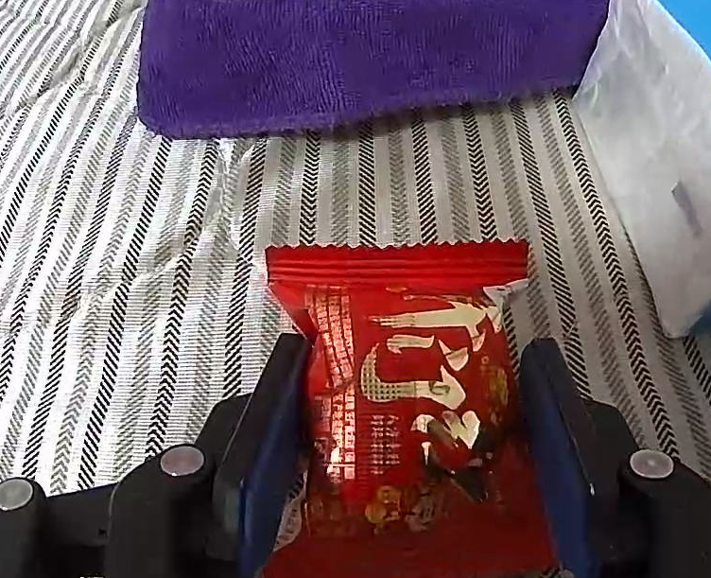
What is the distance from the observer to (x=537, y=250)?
0.476 ft

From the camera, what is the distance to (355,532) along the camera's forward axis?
99 mm

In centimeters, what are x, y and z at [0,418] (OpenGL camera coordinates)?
(-9.0, -3.6, -12.6)

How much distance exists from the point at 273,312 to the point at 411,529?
0.062 m

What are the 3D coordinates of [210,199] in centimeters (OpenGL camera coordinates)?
(-4.1, 2.4, -15.9)

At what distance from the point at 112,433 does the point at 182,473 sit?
0.054 meters

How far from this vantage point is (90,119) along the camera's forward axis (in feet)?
0.591

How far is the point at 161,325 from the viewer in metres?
0.139

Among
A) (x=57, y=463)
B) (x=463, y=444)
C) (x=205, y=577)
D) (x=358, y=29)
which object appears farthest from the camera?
(x=358, y=29)

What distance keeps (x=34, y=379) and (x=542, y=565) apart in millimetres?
124

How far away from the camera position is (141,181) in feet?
0.539

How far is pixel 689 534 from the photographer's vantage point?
0.062m

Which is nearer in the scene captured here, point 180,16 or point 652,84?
point 652,84

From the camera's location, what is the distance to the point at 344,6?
5.65 inches

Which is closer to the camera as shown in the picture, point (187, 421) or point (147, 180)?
point (187, 421)

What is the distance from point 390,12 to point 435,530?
126mm

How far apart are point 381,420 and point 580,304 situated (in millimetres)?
66

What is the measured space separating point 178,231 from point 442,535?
0.103 metres

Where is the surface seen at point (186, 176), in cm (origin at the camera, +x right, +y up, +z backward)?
(-5.0, 3.2, -16.4)

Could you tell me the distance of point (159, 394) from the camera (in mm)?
130

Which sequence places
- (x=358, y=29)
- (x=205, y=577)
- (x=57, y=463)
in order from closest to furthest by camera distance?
(x=205, y=577) < (x=57, y=463) < (x=358, y=29)

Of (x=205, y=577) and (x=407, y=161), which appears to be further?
(x=407, y=161)

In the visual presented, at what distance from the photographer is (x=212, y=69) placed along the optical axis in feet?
0.510
